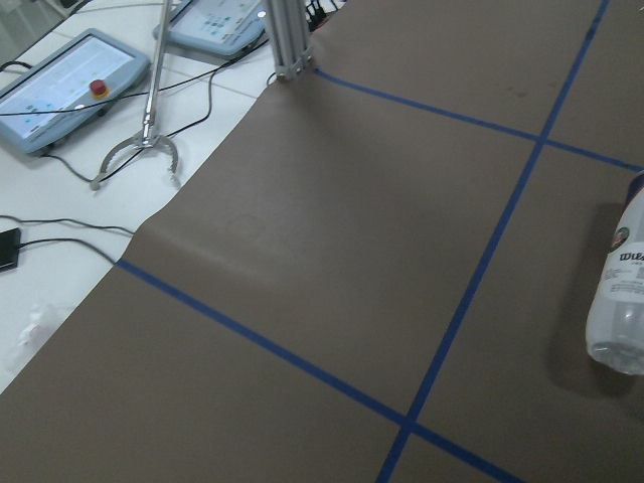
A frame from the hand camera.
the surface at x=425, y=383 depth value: 47 centimetres
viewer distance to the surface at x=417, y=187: 60 centimetres
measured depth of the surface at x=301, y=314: 53 centimetres
